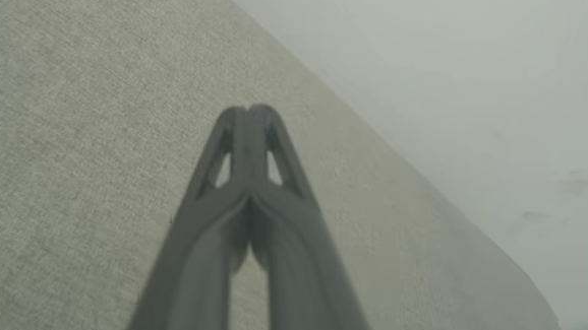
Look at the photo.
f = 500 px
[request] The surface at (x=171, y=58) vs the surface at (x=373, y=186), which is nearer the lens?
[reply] the surface at (x=171, y=58)
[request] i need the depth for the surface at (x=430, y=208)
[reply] around 494 mm
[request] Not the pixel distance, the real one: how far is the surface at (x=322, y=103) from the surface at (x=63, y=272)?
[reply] around 290 mm
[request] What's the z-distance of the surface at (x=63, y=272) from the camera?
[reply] around 184 mm
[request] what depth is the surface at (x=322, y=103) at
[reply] around 436 mm
